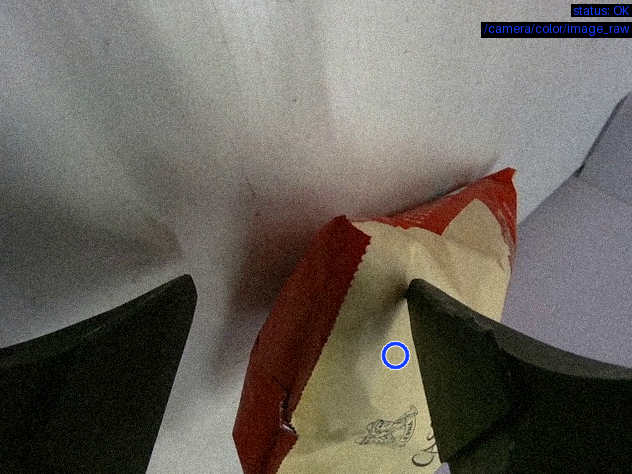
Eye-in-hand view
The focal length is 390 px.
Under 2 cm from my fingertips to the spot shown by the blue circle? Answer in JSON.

{"value": false}

